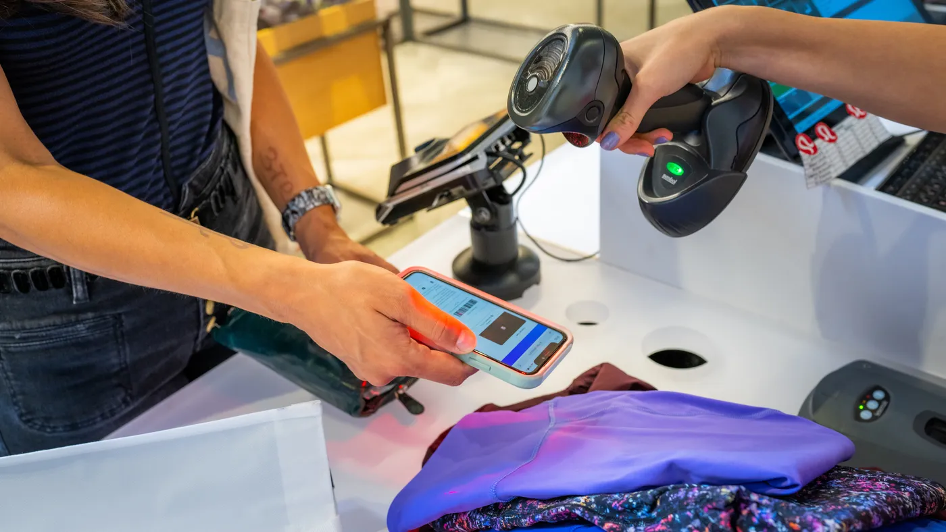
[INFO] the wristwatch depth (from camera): 103.8 cm
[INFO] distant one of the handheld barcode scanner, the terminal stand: the terminal stand
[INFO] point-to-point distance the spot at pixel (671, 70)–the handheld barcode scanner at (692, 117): 4.5 cm
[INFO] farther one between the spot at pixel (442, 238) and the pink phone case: the spot at pixel (442, 238)
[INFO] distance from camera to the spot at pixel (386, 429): 96.7 cm
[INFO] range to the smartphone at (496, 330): 87.4 cm
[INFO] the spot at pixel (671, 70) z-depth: 85.3 cm
